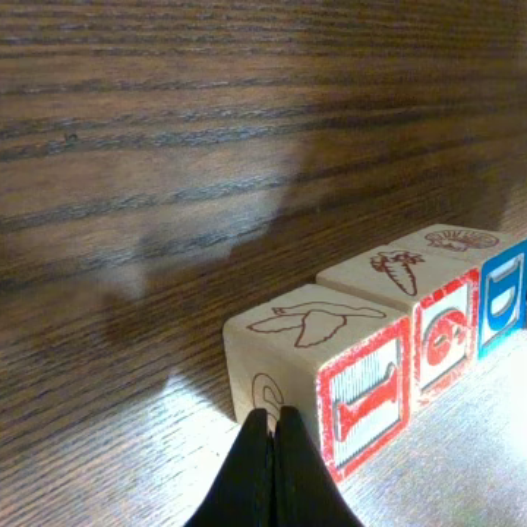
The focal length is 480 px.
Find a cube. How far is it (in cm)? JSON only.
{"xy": [316, 346], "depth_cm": 9.5}
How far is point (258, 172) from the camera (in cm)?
10.9
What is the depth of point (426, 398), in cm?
11.7
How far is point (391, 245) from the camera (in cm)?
14.4
